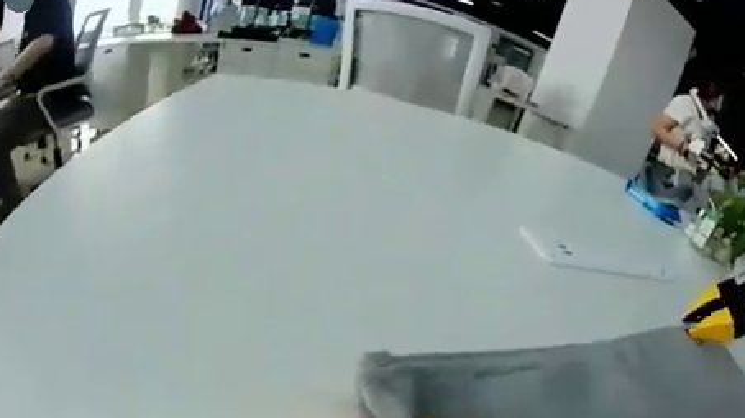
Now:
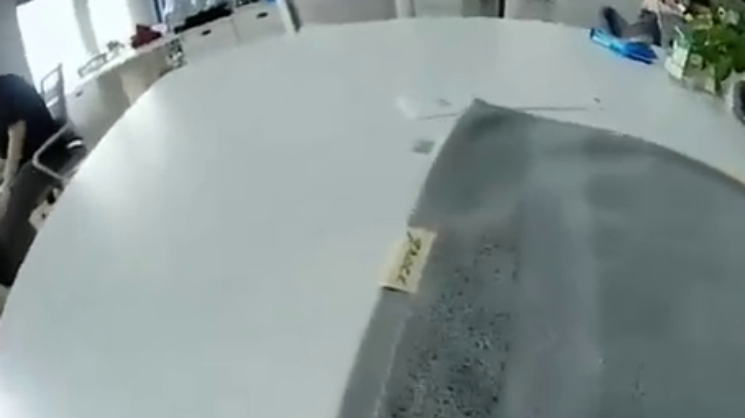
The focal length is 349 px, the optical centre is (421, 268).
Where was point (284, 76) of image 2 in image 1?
[378, 144]
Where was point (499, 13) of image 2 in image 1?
[517, 131]
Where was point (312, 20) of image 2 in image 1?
[369, 83]
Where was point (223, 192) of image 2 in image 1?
[367, 291]
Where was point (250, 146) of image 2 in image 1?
[379, 231]
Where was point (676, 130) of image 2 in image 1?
hidden
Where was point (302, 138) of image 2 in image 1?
[446, 248]
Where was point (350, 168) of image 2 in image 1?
[519, 312]
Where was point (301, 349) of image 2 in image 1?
out of view
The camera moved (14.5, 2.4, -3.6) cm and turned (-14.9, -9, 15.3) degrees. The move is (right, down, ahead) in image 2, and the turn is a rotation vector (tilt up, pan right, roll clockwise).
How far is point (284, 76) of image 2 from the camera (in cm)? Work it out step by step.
Match in image 1: (378, 144)
Lens distortion: too large to triangulate
Estimated depth ≈ 40.4 cm
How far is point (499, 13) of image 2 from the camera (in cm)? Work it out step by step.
Match in image 1: (517, 131)
Lens distortion: too large to triangulate
Estimated depth ≈ 308.4 cm
